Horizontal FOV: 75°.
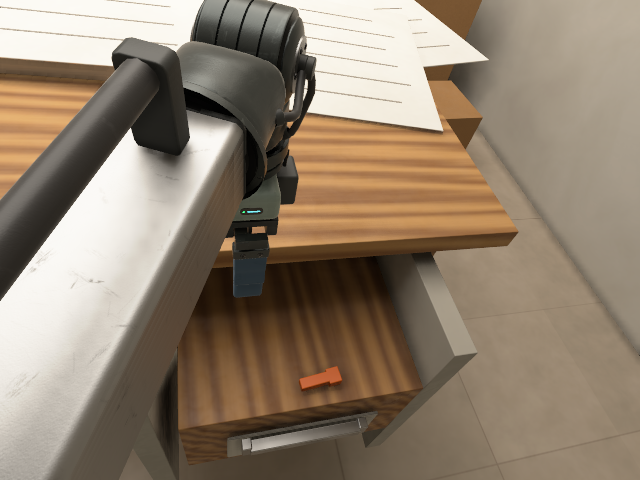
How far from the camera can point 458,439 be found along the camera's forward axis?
1.223 m

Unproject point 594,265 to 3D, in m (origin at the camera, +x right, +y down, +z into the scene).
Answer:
(1.099, 0.102, 1.681)

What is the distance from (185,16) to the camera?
91.8 cm

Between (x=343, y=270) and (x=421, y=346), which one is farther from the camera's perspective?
(x=343, y=270)

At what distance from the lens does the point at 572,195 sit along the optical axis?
1761 millimetres

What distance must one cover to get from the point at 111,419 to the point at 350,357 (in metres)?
0.622

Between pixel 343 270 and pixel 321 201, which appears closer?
pixel 321 201

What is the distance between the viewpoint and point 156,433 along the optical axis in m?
0.609

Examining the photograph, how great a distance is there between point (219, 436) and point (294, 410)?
0.135 meters

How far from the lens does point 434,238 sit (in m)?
0.673

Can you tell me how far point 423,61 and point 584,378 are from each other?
117.9cm

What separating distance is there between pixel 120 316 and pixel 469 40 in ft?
8.689

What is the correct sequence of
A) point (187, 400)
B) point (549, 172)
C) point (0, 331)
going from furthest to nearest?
point (549, 172) > point (187, 400) > point (0, 331)

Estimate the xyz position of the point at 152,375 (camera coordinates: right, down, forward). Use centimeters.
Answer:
(-6.8, 5.5, 17.0)

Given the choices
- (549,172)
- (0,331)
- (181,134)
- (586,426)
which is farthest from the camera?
(549,172)

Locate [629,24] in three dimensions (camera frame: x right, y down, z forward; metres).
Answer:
(1.098, -0.764, 1.489)

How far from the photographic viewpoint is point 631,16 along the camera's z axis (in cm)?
148.1

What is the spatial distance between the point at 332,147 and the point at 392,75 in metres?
0.322

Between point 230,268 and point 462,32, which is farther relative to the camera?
point 462,32

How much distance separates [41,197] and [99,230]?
1.89 inches

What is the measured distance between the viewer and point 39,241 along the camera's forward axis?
0.377 ft

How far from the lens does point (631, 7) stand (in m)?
1.479

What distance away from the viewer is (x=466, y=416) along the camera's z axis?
4.170 ft
